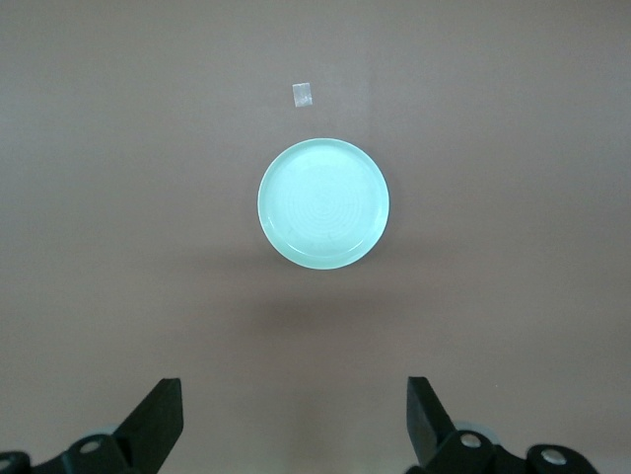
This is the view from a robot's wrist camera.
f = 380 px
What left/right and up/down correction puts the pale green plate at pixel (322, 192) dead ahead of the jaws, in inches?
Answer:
Translate 0.6 inches to the right and 3.9 inches up.
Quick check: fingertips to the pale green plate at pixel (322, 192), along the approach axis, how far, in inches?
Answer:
Approximately 15.4 inches.
